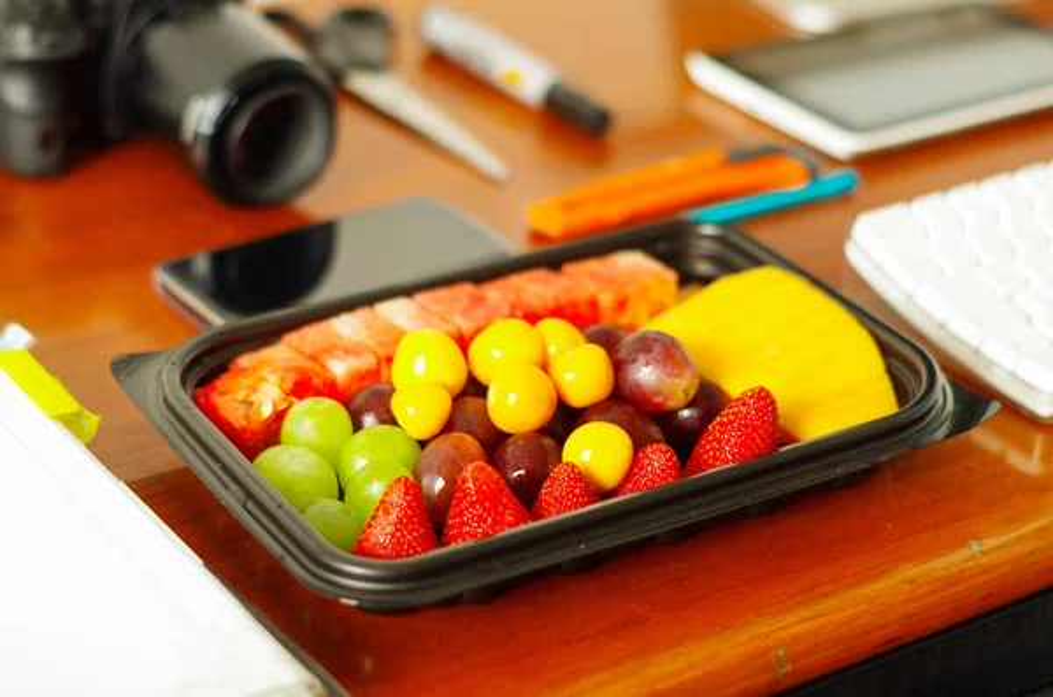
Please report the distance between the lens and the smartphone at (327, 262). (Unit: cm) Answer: 81.7 centimeters
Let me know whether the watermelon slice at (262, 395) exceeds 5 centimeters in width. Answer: no
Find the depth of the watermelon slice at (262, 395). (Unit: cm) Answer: 69.3 centimeters
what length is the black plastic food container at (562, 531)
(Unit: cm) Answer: 21.1 centimeters
